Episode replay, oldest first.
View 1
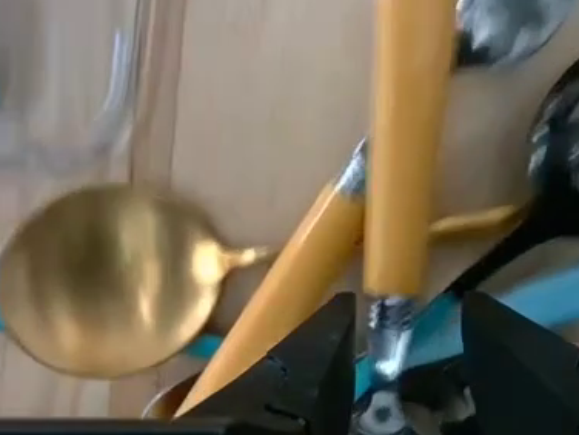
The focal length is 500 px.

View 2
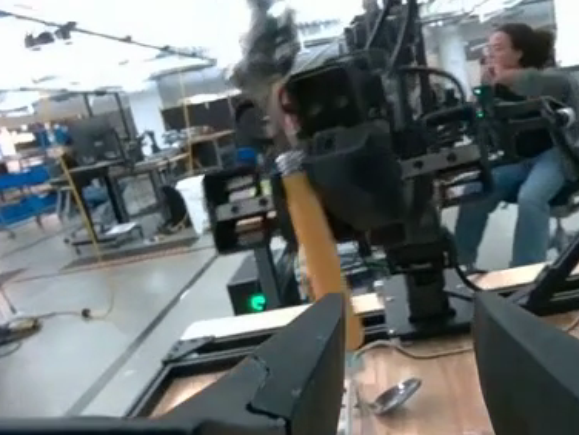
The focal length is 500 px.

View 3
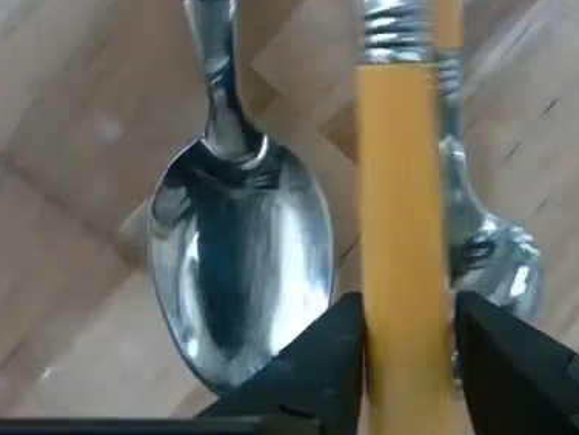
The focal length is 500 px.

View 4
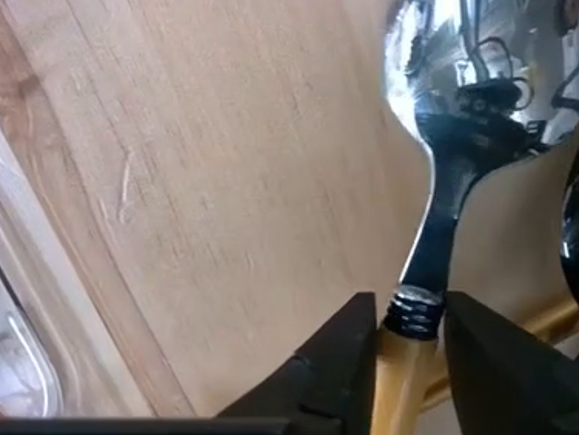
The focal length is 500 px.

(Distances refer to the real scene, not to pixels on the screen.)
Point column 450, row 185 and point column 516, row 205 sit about two centimetres from each other.
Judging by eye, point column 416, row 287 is ten centimetres from the camera.
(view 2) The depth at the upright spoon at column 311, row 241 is twenty-seven centimetres.
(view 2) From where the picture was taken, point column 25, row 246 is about five hundred seventy-seven centimetres away.
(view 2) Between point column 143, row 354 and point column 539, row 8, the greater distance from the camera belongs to point column 539, row 8.
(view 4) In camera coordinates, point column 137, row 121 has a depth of twelve centimetres.
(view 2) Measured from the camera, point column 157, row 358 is two hundred eighty-seven centimetres away.
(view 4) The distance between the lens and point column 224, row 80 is twelve centimetres.
